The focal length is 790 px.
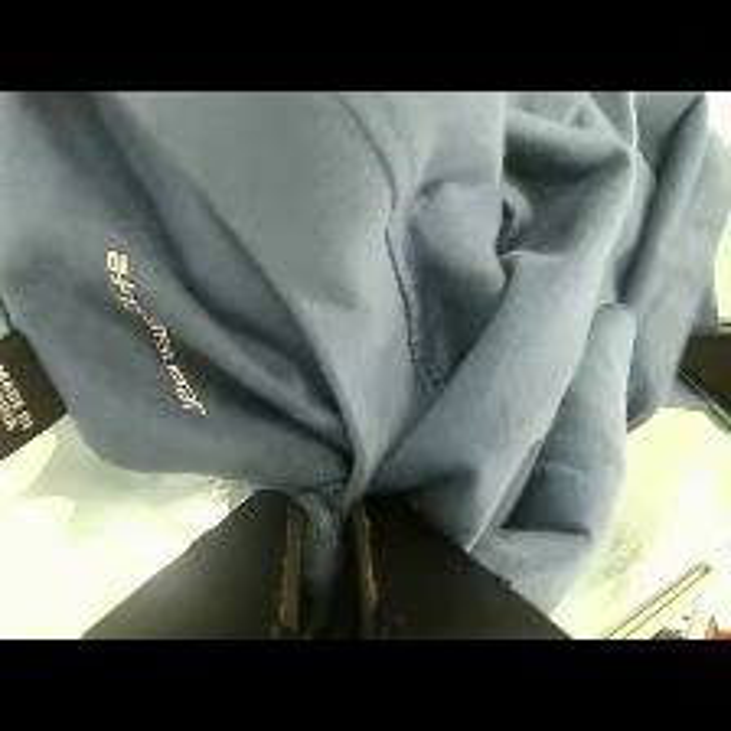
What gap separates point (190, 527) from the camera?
226 millimetres

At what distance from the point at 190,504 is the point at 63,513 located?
0.04 m

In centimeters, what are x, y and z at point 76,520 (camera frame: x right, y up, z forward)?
(-6.7, -3.6, 19.9)

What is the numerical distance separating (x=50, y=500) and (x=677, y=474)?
0.48 meters

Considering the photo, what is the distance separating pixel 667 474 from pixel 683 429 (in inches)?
1.33

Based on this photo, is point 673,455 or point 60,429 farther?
point 673,455

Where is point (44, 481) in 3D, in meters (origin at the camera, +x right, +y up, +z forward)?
(-0.072, -0.025, 0.190)

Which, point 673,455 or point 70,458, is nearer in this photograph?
point 70,458

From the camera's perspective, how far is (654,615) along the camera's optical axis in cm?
62.4

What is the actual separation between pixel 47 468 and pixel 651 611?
0.56 meters

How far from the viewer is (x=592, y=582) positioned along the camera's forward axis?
50.7cm

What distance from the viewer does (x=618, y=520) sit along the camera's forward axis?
1.656ft

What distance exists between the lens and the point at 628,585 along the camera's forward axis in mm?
561

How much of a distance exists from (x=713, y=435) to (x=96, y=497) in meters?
0.52

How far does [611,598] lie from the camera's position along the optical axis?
54.4 centimetres

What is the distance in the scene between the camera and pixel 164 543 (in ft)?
0.73

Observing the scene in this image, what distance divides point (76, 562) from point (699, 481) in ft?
1.74

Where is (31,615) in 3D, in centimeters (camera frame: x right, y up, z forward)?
(-7.8, -6.0, 19.7)

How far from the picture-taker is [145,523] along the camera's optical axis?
0.21 metres

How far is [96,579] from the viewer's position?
0.683 feet
